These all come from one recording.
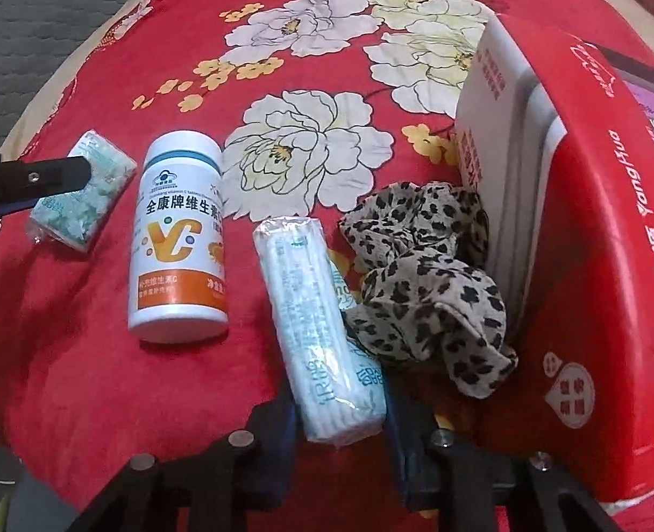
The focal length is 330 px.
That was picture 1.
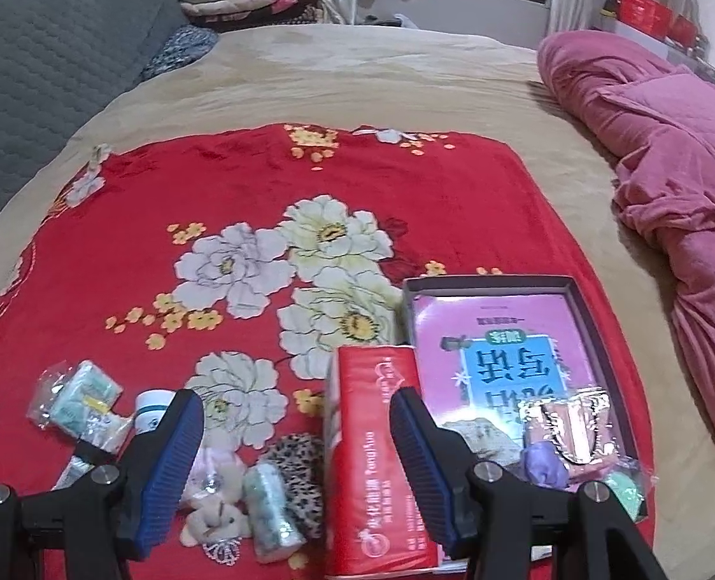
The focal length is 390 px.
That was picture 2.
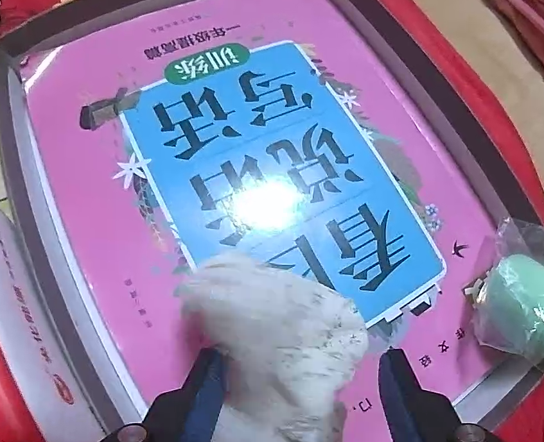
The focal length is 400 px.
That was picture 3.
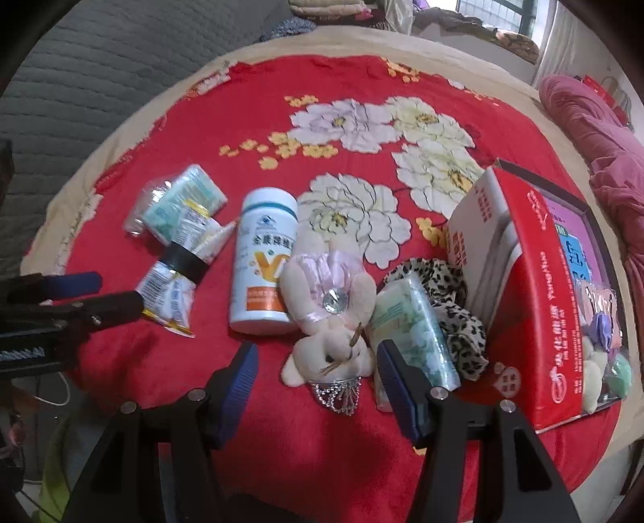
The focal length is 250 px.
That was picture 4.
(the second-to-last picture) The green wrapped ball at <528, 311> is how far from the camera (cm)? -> Roughly 15.3 cm
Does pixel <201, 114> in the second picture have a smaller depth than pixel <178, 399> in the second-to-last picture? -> No
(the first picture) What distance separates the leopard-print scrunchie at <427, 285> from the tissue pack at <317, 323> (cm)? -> Roughly 3.4 cm
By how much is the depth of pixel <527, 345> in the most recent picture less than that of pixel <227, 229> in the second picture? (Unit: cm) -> 43.6 cm
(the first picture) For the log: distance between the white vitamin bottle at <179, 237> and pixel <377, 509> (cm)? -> Roughly 14.0 cm
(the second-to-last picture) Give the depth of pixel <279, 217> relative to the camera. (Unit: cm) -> Roughly 18.9 cm
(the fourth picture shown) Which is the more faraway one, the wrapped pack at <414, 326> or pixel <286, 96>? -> Pixel <286, 96>
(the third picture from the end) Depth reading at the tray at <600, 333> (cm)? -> Roughly 38.5 cm
